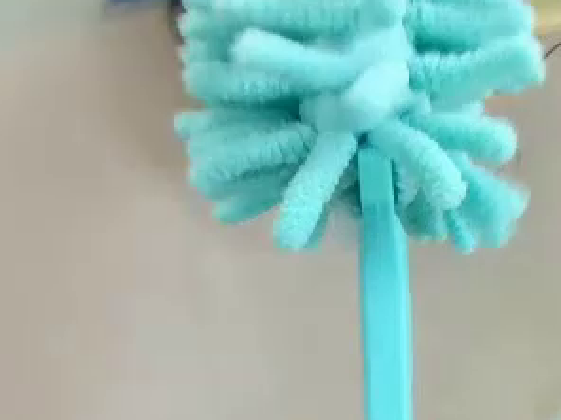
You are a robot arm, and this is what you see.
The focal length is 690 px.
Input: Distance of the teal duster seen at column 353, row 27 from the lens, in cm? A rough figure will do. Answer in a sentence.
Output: The range from the camera to the teal duster seen at column 353, row 27 is 12 cm.
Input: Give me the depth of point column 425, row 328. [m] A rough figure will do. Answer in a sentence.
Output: Looking through the camera, point column 425, row 328 is about 0.69 m away.
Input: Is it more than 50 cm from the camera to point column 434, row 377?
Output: yes
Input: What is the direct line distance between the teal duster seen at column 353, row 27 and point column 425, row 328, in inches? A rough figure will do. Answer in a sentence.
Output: The teal duster seen at column 353, row 27 and point column 425, row 328 sit about 24 in from each other.
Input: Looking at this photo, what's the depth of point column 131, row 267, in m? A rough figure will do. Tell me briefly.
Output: Point column 131, row 267 sits 0.60 m from the camera.
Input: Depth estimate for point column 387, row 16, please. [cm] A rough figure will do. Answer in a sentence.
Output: In camera coordinates, point column 387, row 16 has a depth of 12 cm.
